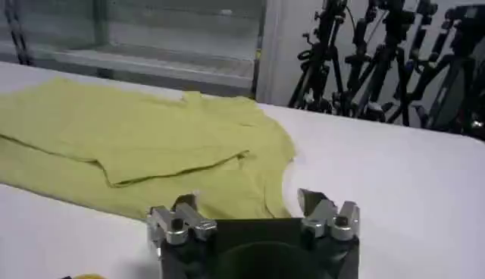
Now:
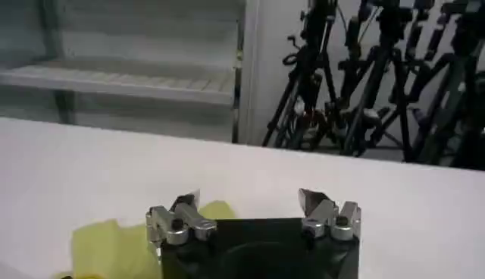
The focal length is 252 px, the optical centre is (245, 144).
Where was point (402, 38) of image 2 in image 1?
[404, 38]
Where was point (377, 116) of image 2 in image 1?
[381, 109]
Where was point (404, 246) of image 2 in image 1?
[356, 157]
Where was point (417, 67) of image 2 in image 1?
[421, 67]
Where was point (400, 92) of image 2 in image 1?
[402, 88]
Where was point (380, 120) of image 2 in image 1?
[383, 113]
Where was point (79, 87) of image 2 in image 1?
[123, 67]
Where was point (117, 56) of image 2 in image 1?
[153, 45]
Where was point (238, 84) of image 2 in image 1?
[256, 72]
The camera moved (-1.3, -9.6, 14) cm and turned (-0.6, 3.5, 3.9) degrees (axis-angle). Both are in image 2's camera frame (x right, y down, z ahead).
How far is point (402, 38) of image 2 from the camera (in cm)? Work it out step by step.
In image 1: (404, 38)
Lens distortion: small
Without the rotation = (404, 38) rotated by (0.6, -3.5, -3.9) degrees = (377, 29)
Parallax in x = 377 − 402 = -25 px
Pixels from centre = 377 − 245 = 132 px
Depth = (focal length × move right − pixels from centre × move ahead) ÷ parallax = (252 × (-1.3) − 132 × 14) ÷ (-25) = (-327.6 − 1848) ÷ (-25) = -2175.6 ÷ (-25) = 87.0 cm
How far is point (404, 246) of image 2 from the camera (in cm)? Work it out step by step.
In image 1: (356, 157)
Lens distortion: small
Without the rotation = (356, 157) rotated by (0.6, -3.5, -3.9) degrees = (339, 147)
Parallax in y = 147 − 246 = -99 px
Pixels from centre = 147 − 144 = 3 px
Depth = (focal length × move down − pixels from centre × move ahead) ÷ parallax = (252 × (-9.6) − 3 × 14) ÷ (-99) = (-2419.2 − 42) ÷ (-99) = -2461.2 ÷ (-99) = 24.9 cm
